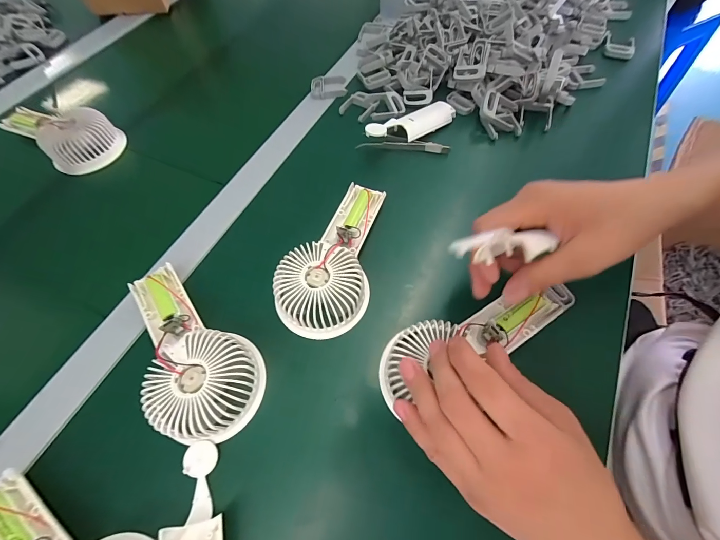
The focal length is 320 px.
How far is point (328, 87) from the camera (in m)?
0.447
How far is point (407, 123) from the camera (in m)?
0.380
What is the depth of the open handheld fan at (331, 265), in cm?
30.2
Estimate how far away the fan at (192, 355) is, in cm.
26.8
